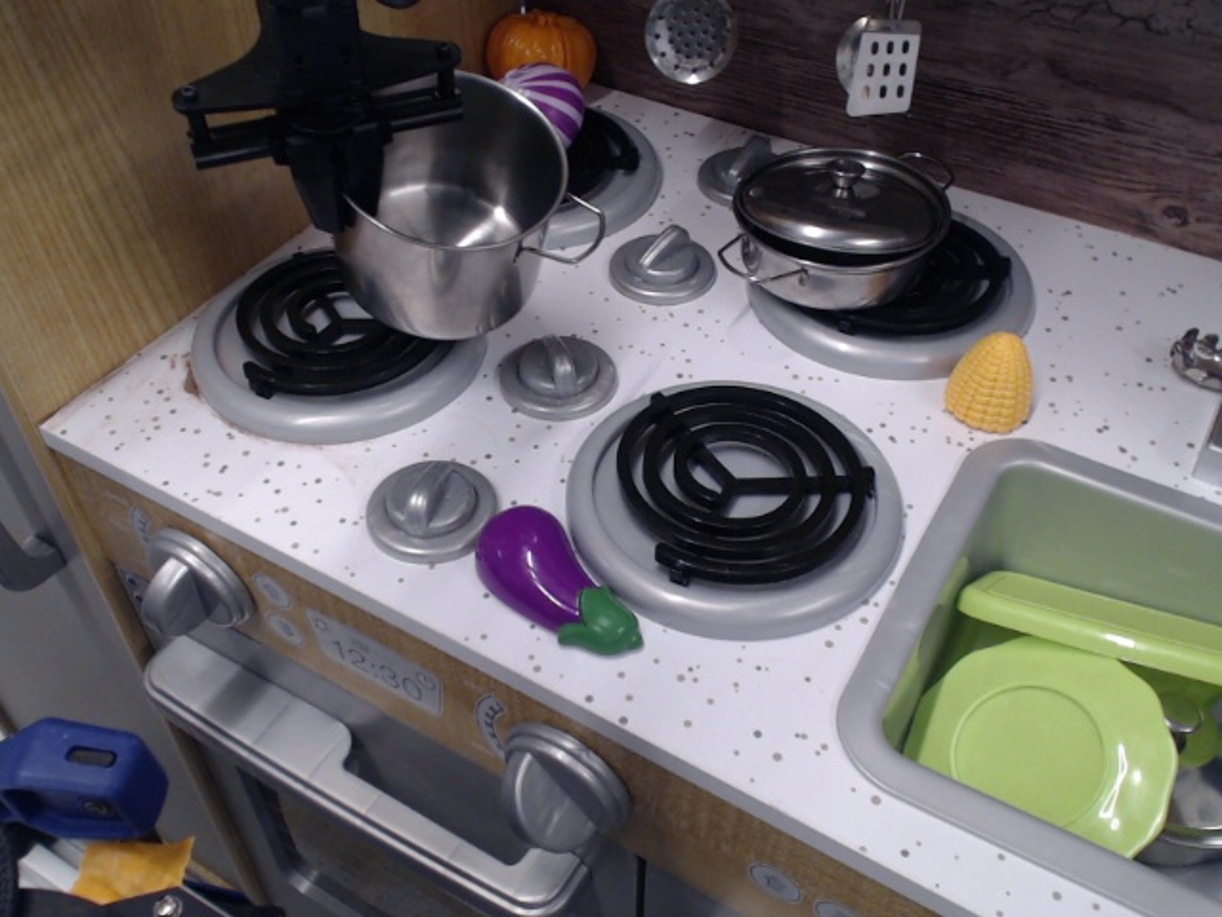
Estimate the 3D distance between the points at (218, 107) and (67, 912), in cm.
26.5
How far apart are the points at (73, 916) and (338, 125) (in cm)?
28.3
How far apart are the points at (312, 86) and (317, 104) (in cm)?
0.6
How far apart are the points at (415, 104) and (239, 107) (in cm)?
6.5
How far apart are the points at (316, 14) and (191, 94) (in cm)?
5.7
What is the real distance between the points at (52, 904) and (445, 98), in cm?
30.2
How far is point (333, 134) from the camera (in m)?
0.43
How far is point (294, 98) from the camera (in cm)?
40.5
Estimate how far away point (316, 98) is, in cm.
40.7
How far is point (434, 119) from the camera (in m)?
0.44
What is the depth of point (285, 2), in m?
0.37
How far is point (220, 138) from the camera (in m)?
0.42
